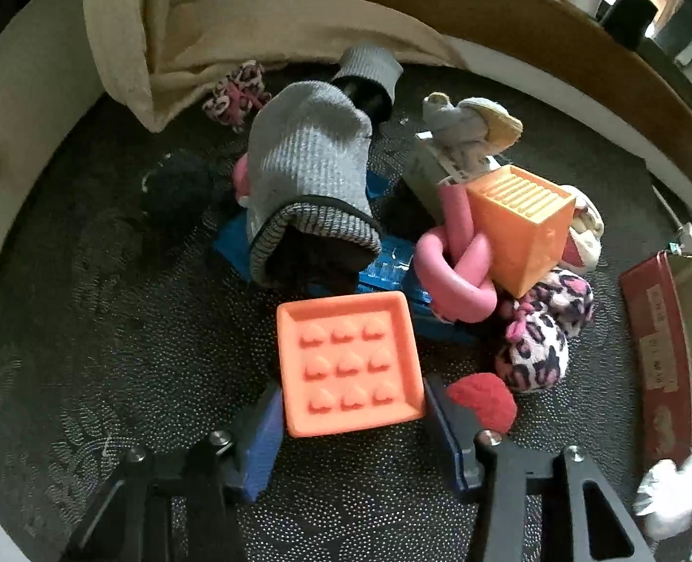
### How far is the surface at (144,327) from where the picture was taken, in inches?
6.3 inches

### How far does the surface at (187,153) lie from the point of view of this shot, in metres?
0.161 metres

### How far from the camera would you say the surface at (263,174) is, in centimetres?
12.3 centimetres

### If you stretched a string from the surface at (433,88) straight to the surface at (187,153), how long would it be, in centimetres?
25.8 centimetres

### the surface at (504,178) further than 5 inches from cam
yes

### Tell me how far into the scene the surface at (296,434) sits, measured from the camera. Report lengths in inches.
3.9 inches

